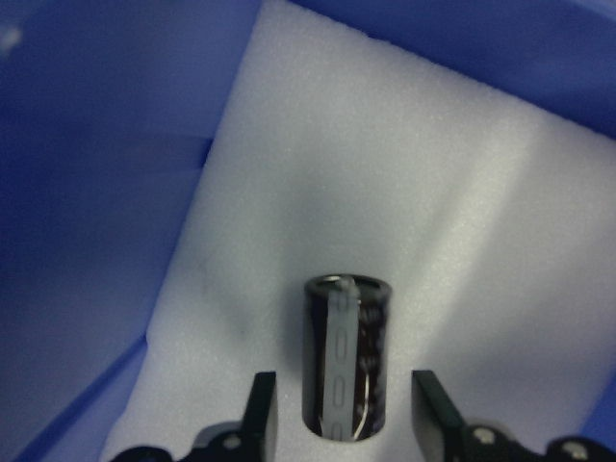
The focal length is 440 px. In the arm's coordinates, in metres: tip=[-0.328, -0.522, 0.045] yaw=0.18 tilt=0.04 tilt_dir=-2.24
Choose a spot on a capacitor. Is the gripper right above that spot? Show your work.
Capacitor: pixel (347, 305)
Going straight down, the gripper lands at: (343, 395)
Gap right in the image: about 0.002 m
Gap up in the image: about 0.032 m
Image right, in the arm's axes = (cos(yaw), sin(yaw)) = (cos(0.18), sin(0.18)) = (0.984, 0.179)
Image up, in the arm's axes = (-sin(yaw), cos(yaw)) = (-0.179, 0.984)
Move = gap right * image right + gap up * image up = 0.002 * (0.984, 0.179) + 0.032 * (-0.179, 0.984) = (-0.004, 0.032) m
Goal = tip + move = (-0.328, -0.522) + (-0.004, 0.032) = (-0.332, -0.490) m
Length of the move = sqrt((-0.004)^2 + 0.032^2) = 0.032 m
Lined up (within 0.02 m)? 0.032 >= 0.02, so no
